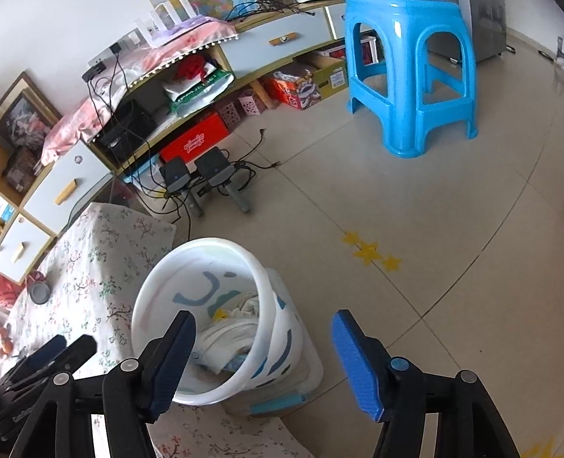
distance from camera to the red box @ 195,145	93.4cm
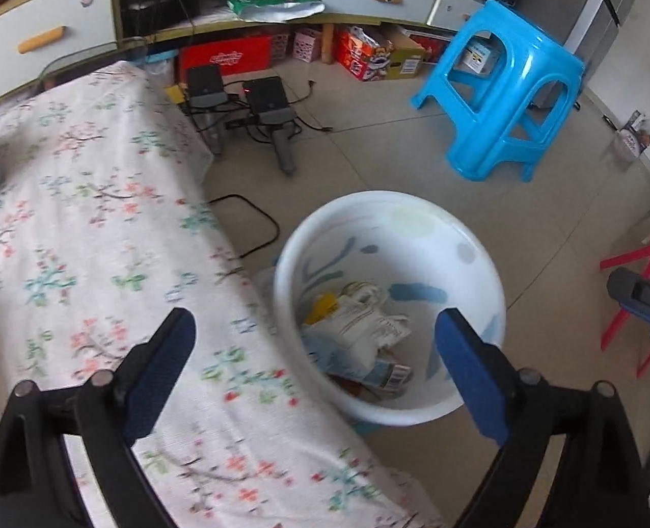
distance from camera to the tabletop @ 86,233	17.4cm
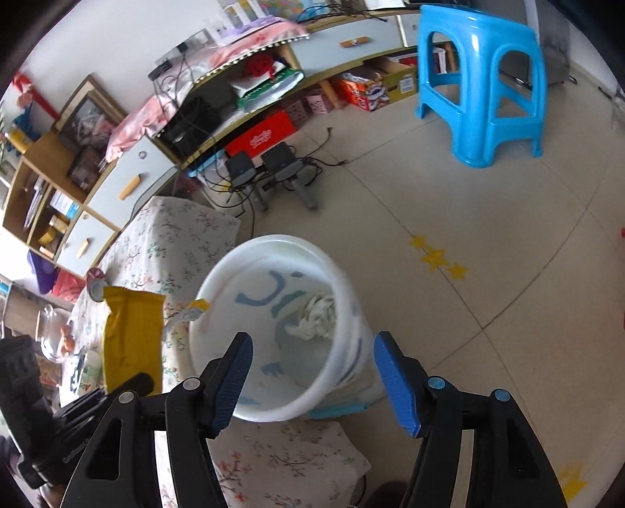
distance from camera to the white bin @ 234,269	27.6cm
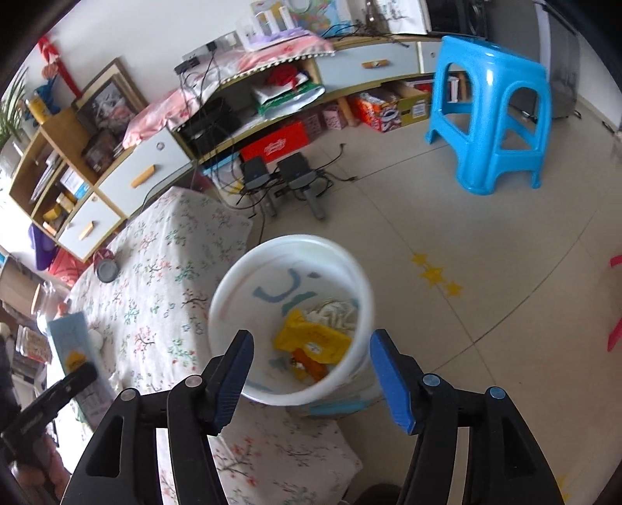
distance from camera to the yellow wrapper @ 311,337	36.4cm
